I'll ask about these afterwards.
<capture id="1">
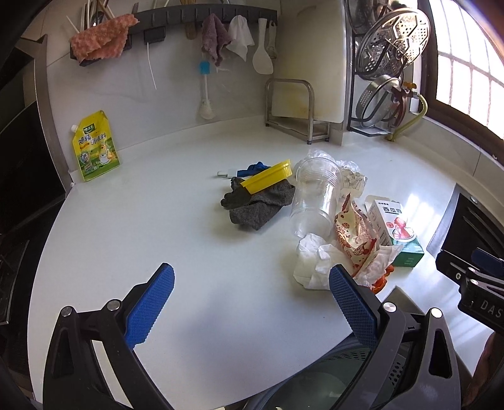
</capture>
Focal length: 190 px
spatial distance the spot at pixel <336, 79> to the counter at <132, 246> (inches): 19.4
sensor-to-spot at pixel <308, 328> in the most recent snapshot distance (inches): 5.5
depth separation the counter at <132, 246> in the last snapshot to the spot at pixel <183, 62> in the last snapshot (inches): 6.8
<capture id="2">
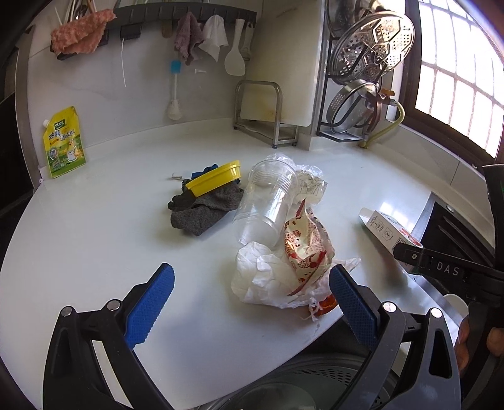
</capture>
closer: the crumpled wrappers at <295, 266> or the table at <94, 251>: crumpled wrappers
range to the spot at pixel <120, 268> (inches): 6.5
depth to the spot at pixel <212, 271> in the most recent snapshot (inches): 7.0
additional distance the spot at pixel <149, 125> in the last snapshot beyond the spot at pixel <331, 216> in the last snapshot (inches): 7.7
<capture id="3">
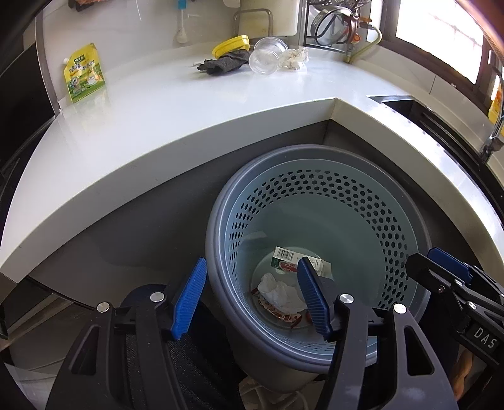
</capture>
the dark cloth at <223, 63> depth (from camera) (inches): 9.3
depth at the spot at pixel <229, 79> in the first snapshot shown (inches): 18.8
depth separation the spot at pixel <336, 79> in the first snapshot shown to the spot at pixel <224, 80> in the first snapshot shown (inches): 5.8
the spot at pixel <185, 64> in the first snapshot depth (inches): 15.6
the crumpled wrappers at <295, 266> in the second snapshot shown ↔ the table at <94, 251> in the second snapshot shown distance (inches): 9.0
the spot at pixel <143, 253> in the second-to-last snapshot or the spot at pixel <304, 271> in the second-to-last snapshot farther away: spot at pixel <143, 253> in the second-to-last snapshot
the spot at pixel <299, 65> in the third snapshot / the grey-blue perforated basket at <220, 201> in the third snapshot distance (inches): 12.1
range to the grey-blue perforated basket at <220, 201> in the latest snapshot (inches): 7.5
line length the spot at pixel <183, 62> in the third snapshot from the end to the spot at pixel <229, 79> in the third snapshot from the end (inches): 5.9
